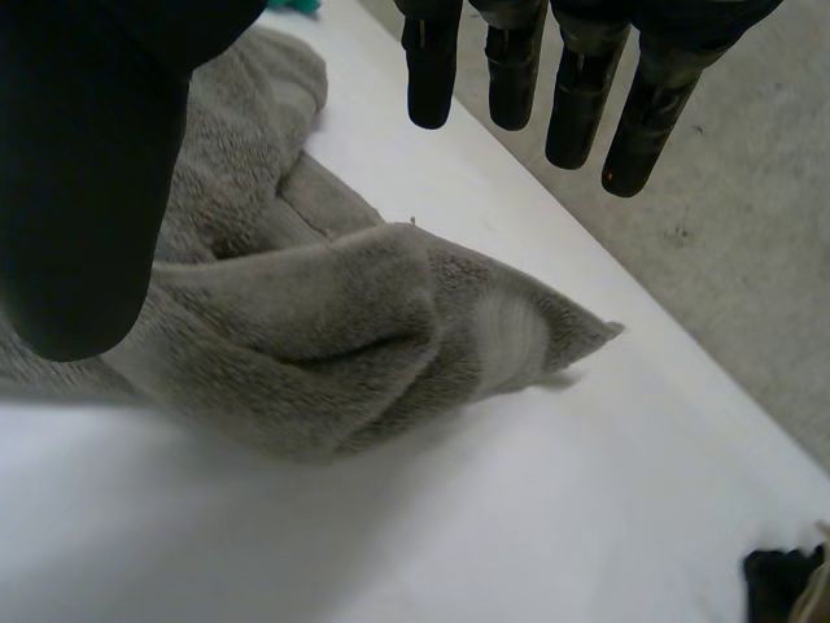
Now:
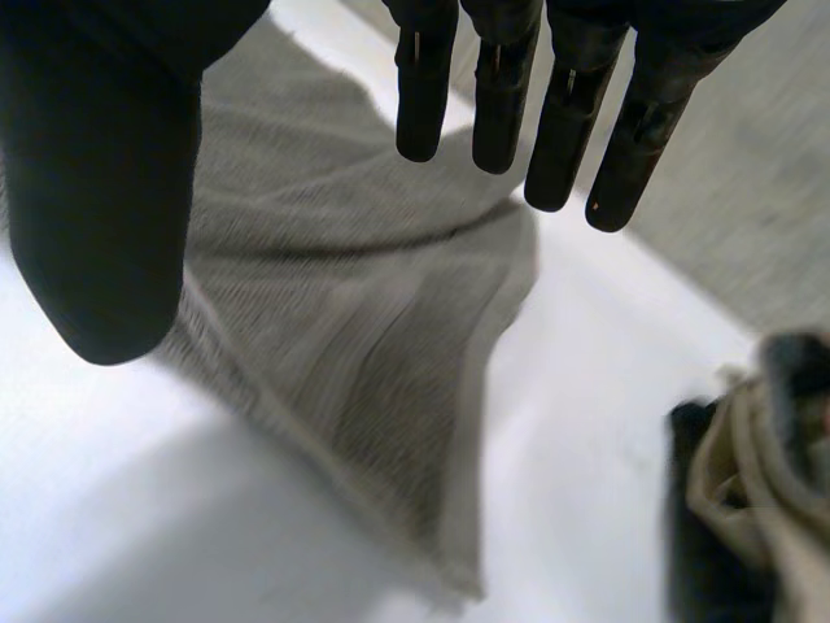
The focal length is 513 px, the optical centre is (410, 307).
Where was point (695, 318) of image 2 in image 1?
[763, 444]
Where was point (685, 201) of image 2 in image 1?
[760, 317]
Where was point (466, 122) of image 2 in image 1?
[541, 205]
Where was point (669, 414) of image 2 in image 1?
[742, 561]
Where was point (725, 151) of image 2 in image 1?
[810, 273]
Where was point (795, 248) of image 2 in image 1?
out of view
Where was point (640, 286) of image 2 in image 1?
[707, 400]
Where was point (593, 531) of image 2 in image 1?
out of view
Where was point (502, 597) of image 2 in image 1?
out of view
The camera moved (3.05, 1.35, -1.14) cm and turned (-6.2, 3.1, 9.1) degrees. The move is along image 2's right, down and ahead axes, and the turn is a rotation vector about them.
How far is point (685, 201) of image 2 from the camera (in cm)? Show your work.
Match in image 1: (760, 317)
Lens distortion: small
Corrected for the turn = (760, 317) rotated by (6.2, -3.1, -9.1) degrees = (717, 210)
Parallax in x = 717 - 685 = 32 px
Pixels from centre = 717 - 410 = 307 px
Depth = (focal length * move right - pixels from centre * move ahead) / parallax = (513 * 3.05 - 307 * (-1.14)) / 32 = (1564.65 - (-349.98)) / 32 = 1914.63 / 32 = 59.8 cm
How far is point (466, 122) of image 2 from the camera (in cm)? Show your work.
Match in image 1: (541, 205)
Lens distortion: small
Corrected for the turn = (541, 205) rotated by (6.2, -3.1, -9.1) degrees = (493, 130)
Parallax in x = 493 - 466 = 27 px
Pixels from centre = 493 - 410 = 83 px
Depth = (focal length * move right - pixels from centre * move ahead) / parallax = (513 * 3.05 - 83 * (-1.14)) / 27 = (1564.65 - (-94.62)) / 27 = 1659.27 / 27 = 61.5 cm
